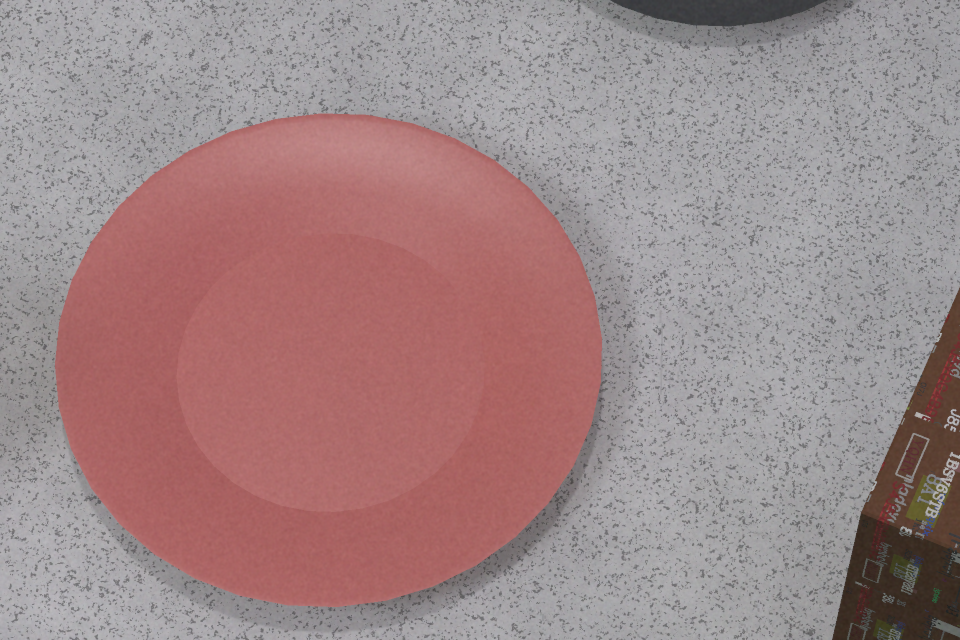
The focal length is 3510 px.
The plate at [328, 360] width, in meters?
0.2
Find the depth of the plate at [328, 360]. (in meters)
1.3
